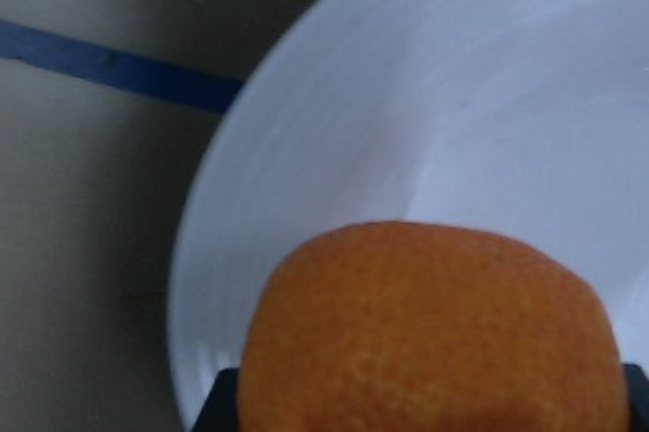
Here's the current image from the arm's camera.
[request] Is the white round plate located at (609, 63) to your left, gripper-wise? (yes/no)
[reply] No
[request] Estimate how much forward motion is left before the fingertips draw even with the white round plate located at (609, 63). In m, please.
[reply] 0.022 meters
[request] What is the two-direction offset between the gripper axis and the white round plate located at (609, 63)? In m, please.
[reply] 0.044 meters right / 0.071 meters up
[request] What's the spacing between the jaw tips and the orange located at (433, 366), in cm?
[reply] 4.5 centimeters
